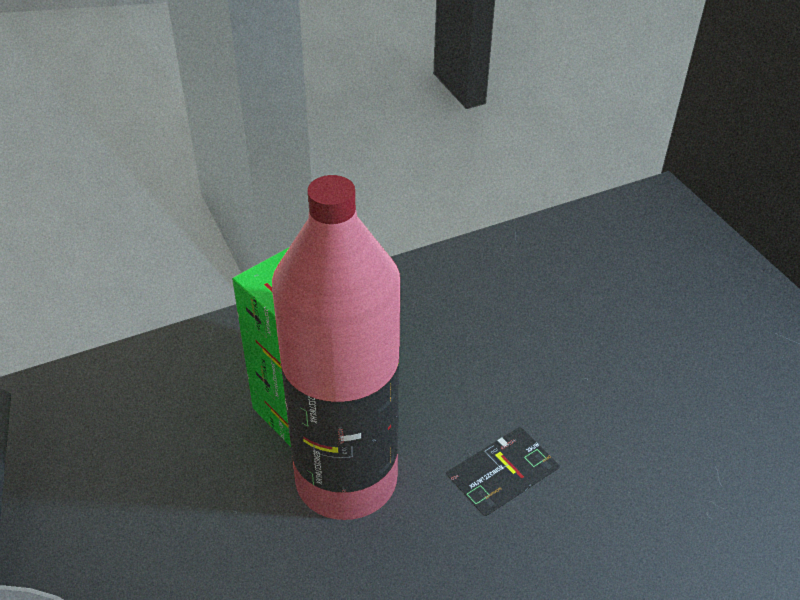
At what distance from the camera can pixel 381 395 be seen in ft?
2.223

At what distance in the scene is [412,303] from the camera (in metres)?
0.952

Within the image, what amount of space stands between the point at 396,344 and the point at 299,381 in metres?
0.074

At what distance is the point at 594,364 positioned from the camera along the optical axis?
896 mm

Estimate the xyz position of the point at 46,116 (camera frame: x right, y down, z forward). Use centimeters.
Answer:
(-107.8, -56.0, 283.8)

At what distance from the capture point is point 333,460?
71.3 cm

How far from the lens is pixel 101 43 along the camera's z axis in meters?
3.150

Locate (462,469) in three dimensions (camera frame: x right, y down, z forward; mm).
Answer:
(54, 147, 807)

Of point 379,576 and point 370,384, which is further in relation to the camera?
point 379,576

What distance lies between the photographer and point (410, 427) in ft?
2.755

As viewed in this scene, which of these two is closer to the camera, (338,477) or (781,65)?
(338,477)

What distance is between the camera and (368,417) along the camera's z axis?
684mm

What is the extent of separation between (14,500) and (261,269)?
290 millimetres

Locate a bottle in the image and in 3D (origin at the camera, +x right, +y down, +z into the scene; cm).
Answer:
[339, 356], at (-4.1, 3.8, 62.8)

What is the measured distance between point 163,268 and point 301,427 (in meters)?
1.752

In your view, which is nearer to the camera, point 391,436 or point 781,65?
point 391,436

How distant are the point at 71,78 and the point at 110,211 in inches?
28.38

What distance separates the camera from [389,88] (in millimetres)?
2970
